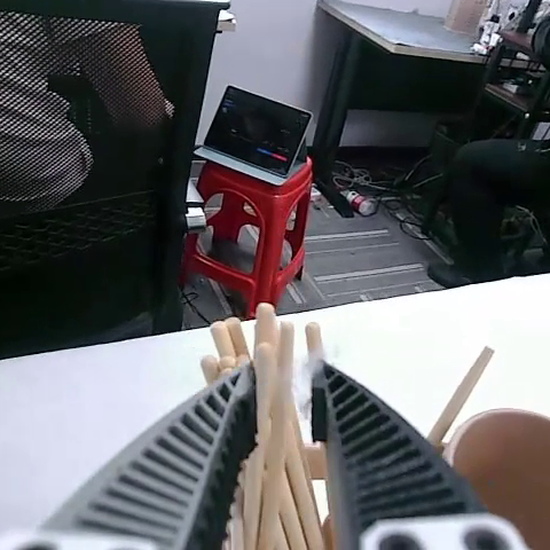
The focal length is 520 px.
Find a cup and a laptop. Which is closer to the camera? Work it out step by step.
Cup: pixel (540, 476), depth: about 21.0 cm
Laptop: pixel (257, 132), depth: about 135.2 cm
Compare the depths: 21.0 < 135.2
Answer: cup
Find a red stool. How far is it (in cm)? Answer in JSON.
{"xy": [272, 203], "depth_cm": 134.9}
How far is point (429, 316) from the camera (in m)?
0.531
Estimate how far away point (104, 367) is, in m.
0.407
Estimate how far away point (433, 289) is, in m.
1.824
